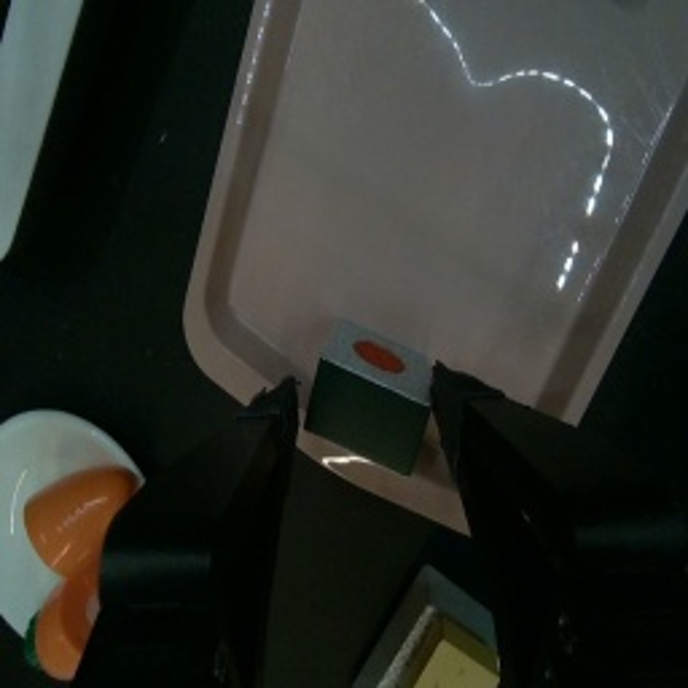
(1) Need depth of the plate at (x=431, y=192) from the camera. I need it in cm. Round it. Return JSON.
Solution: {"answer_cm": 15}
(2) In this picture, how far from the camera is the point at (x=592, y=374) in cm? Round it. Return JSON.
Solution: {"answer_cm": 15}
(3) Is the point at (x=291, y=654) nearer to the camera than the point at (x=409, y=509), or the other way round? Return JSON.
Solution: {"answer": "point at (x=409, y=509)"}
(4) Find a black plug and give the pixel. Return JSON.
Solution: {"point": null}
